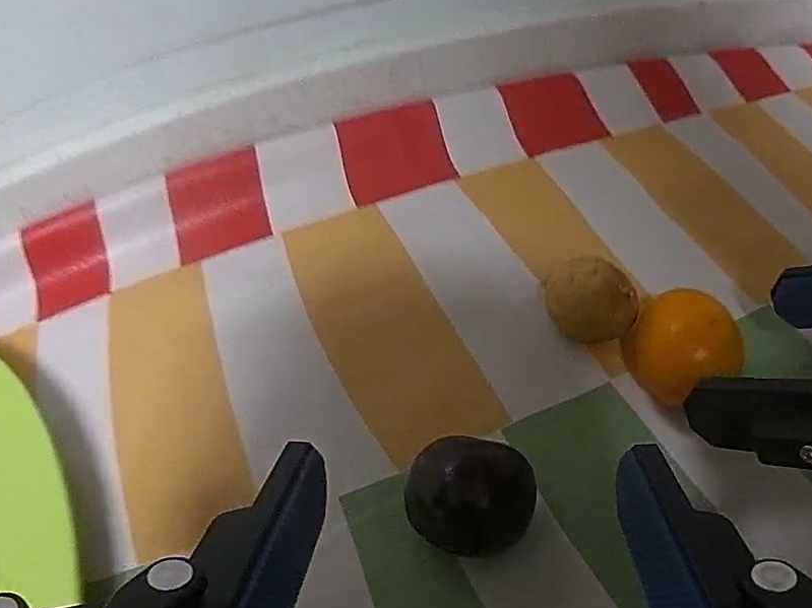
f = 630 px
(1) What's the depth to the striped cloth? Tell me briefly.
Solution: Roughly 19.5 cm from the viewpoint.
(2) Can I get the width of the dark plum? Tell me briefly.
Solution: About 3.0 cm.
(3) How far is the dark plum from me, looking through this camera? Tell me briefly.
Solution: Roughly 13.1 cm from the viewpoint.
